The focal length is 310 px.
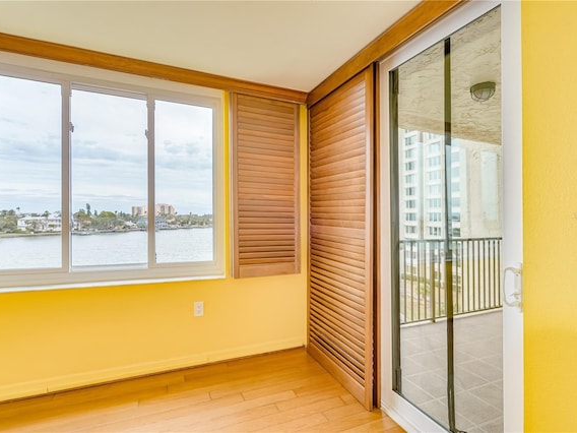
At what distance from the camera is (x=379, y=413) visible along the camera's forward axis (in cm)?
194

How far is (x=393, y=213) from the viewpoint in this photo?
195cm

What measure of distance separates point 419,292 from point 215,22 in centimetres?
191

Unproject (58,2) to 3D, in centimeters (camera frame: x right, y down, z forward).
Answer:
(-119, -111, 160)

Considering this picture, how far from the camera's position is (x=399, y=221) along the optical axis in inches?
75.9

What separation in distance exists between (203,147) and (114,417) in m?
1.97

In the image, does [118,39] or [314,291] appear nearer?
[118,39]

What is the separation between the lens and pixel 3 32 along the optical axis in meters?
1.88

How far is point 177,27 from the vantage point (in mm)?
1800

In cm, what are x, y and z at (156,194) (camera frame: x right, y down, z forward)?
(-105, -17, 247)

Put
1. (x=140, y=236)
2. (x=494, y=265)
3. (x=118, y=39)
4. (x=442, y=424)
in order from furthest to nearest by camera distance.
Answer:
(x=140, y=236) → (x=118, y=39) → (x=442, y=424) → (x=494, y=265)

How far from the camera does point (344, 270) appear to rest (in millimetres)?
2280

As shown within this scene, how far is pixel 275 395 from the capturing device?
2095 mm

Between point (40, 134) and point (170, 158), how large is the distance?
33.9 inches

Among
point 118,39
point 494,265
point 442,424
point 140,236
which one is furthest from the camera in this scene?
point 140,236

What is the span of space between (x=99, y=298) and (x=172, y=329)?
1.89 feet

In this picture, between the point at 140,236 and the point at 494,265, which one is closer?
the point at 494,265

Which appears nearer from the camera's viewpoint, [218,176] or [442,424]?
[442,424]

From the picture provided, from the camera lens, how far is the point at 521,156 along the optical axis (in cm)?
125

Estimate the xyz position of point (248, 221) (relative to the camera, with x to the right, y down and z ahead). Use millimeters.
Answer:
(-335, 38, 2587)

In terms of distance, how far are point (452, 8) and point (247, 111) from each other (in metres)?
1.57

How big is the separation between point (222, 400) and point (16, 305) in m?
1.49

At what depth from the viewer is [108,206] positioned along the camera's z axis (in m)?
2.33
